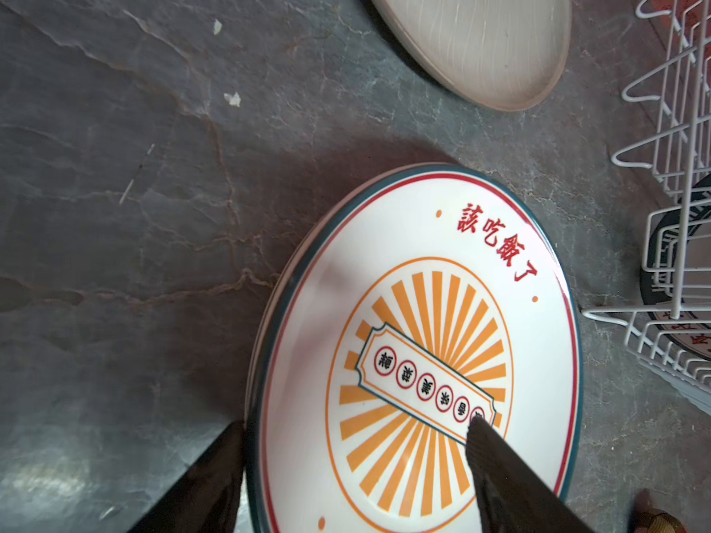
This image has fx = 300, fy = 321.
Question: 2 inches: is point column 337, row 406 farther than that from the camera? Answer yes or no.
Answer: yes

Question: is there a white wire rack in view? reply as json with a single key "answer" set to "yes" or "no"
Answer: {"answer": "yes"}

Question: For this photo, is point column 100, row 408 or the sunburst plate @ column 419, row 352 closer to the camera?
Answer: point column 100, row 408

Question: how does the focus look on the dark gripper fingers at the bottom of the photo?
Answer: the gripper fingers look soft and blurry.

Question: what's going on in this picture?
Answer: a gripper's dark fingers are at a round plate with red chinese characters and an orange sunray design, on a dark marbled surface near a white wire rack and a pale dish.

